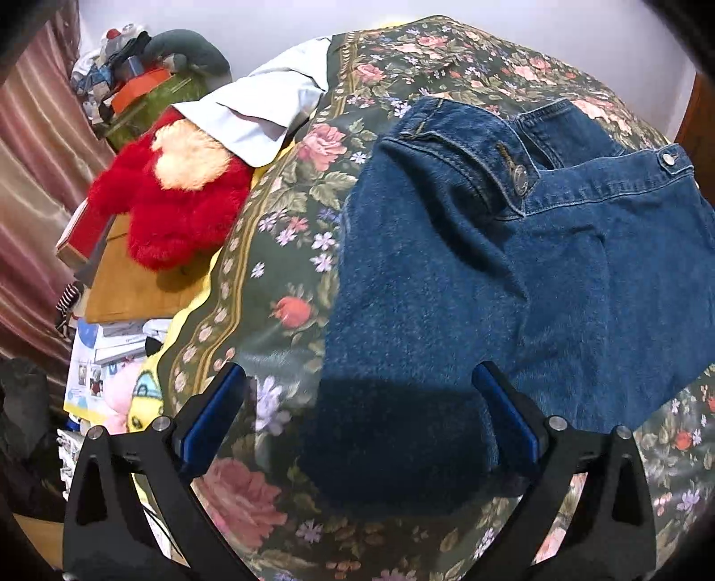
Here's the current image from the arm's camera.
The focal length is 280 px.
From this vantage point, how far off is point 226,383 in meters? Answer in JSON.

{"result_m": 0.093}

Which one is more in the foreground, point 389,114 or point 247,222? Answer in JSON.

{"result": "point 247,222"}

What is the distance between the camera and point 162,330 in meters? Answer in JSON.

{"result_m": 0.284}

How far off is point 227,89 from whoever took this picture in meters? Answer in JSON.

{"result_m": 0.337}

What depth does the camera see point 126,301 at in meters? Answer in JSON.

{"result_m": 0.293}

